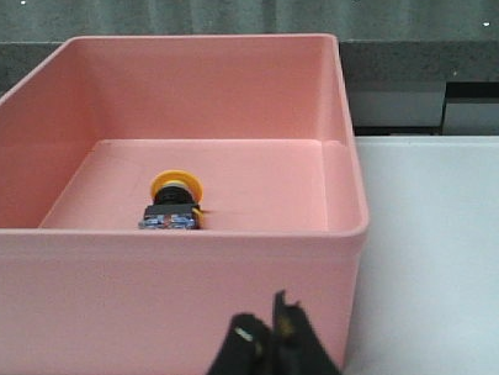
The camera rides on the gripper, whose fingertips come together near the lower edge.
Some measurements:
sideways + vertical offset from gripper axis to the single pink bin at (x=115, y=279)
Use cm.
Shift 7.2cm left and 7.0cm down.
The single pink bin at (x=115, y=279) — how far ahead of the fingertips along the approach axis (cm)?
Approx. 15.8cm.
